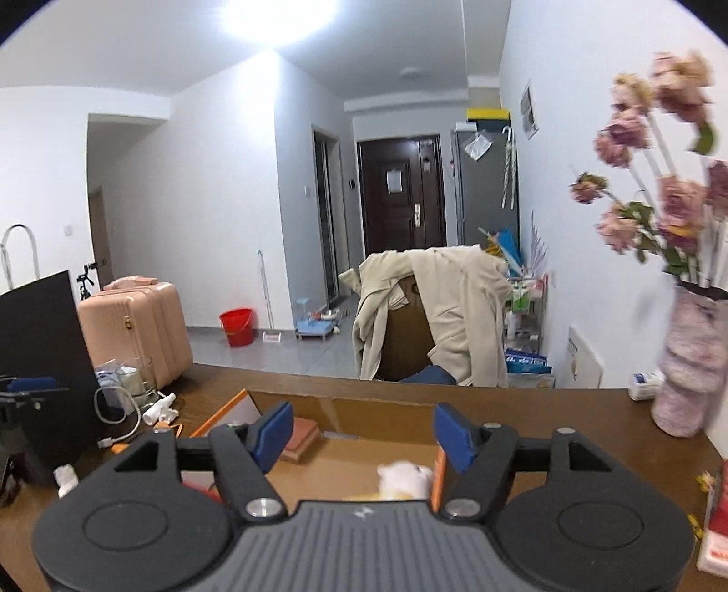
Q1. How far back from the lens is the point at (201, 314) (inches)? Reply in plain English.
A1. The point at (201, 314) sits 130.5 inches from the camera.

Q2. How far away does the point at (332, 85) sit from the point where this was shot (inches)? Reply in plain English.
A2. The point at (332, 85) lies at roughly 130.3 inches from the camera.

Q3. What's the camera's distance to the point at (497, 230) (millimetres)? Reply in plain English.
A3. The point at (497, 230) appears at a camera distance of 2741 millimetres.

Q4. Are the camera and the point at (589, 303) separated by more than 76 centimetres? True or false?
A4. True

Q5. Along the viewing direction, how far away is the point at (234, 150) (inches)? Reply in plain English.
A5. From the viewpoint of this photo, the point at (234, 150) is 102.6 inches away.

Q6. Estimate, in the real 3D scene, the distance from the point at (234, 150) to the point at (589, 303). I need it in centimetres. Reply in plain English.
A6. The distance from the point at (234, 150) to the point at (589, 303) is 296.9 centimetres.

